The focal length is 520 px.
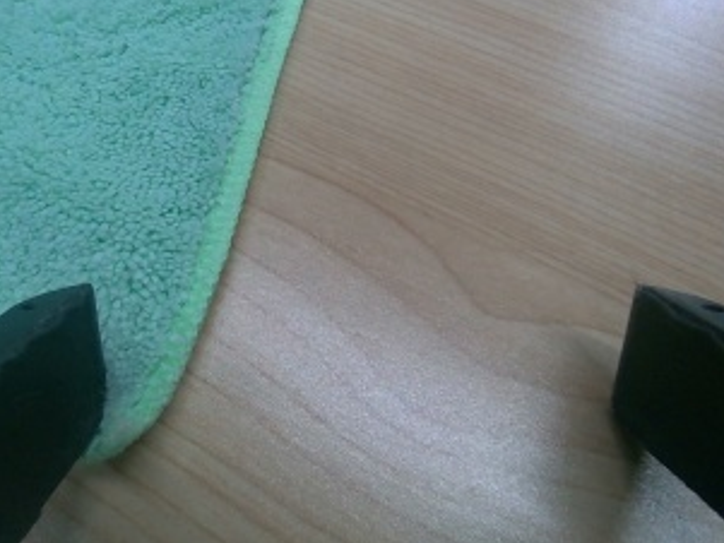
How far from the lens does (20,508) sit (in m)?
0.060

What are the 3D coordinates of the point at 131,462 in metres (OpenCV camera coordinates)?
(-0.041, 0.034, 0.088)

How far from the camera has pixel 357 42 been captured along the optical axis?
0.140 m

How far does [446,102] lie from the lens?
13.2 cm

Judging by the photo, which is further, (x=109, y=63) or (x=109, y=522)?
(x=109, y=63)

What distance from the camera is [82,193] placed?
0.100m

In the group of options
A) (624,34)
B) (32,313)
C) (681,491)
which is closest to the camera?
(32,313)

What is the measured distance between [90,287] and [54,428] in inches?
0.89

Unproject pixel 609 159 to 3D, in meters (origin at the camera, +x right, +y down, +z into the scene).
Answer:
(0.057, -0.026, 0.128)

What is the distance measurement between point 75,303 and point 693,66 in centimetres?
15.8

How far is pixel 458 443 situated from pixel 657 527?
0.035m

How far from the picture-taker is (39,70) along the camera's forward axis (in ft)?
0.388

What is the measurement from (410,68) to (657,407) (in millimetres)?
97

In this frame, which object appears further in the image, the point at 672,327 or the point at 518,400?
the point at 518,400

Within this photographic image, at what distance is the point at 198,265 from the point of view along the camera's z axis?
0.106 meters

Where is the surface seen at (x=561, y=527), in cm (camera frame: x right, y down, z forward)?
(3.3, 4.3, 9.1)

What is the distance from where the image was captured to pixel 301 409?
9.5 centimetres

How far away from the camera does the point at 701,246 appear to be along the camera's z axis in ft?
0.390

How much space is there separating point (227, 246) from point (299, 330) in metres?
0.024

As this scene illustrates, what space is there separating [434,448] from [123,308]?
0.211 feet

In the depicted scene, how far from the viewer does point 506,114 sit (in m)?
0.132

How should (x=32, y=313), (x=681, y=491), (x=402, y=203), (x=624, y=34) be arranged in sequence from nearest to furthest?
(x=32, y=313), (x=681, y=491), (x=402, y=203), (x=624, y=34)

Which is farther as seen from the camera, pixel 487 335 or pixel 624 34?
pixel 624 34
